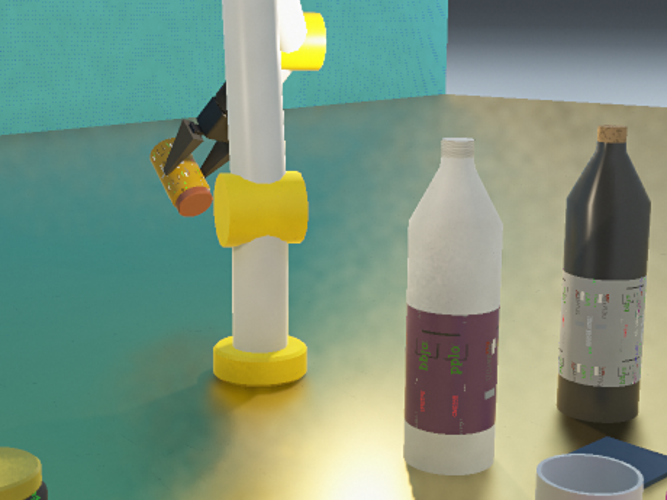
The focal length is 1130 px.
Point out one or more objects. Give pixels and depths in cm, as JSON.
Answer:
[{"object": "bottle", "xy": [453, 321], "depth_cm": 103.5}]

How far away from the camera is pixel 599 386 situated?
1.20 m

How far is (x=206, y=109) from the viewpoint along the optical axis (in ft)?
5.59

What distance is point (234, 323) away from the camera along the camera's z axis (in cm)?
133.4

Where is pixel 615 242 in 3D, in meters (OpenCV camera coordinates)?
(0.291, -0.007, 1.166)

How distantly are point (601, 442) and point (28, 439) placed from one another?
573 millimetres

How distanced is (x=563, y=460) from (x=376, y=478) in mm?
257

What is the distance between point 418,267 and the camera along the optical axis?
3.424ft

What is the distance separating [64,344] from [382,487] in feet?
1.93

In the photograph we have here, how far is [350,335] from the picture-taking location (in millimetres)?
1520

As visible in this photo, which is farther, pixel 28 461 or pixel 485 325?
pixel 485 325

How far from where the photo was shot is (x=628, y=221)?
1162 mm

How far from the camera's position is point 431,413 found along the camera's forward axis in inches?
41.69

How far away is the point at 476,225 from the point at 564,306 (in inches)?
9.52

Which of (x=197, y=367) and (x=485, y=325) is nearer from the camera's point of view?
(x=485, y=325)

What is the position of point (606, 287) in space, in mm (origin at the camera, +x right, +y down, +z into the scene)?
(284, 39, 1176)

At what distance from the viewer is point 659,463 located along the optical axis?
42.82 inches
